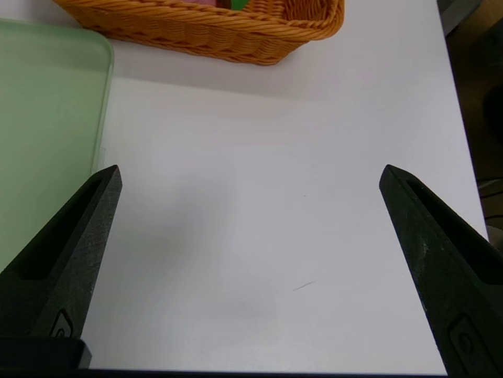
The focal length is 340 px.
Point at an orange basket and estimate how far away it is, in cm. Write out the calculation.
Location: (207, 29)
Opposite edges: (99, 32), (336, 32)
Size in pixels = 336 − 99 = 237 px
Real size ≈ 24.2 cm
Depth = focal length × real size / size in pixels = 340 × 24.2 / 237 = 34.7 cm
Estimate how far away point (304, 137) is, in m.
0.364
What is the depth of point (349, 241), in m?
0.330
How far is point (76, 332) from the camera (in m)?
0.081
